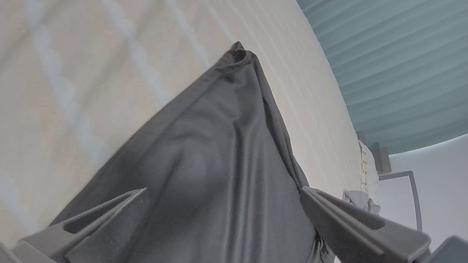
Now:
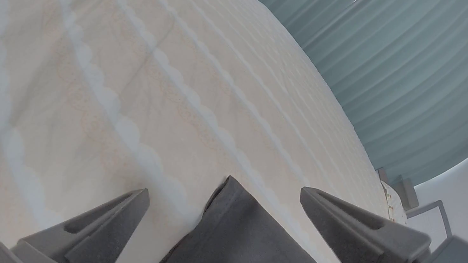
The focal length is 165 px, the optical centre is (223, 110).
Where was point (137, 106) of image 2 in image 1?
[215, 3]
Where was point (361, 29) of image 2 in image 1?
[359, 3]
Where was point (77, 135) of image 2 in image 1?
[195, 4]
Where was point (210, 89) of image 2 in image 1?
[242, 9]
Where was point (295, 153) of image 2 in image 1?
[286, 59]
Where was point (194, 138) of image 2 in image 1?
[238, 24]
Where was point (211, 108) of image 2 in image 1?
[243, 17]
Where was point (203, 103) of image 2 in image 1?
[240, 13]
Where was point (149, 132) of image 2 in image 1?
[221, 14]
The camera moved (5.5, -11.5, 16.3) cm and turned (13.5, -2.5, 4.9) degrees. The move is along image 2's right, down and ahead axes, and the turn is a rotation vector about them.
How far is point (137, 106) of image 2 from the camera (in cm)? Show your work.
In image 1: (215, 3)
Lens distortion: too large to triangulate
Depth by eye: about 12.5 cm
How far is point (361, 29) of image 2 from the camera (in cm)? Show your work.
In image 1: (359, 3)
Lens distortion: too large to triangulate
Depth by eye: about 87.5 cm
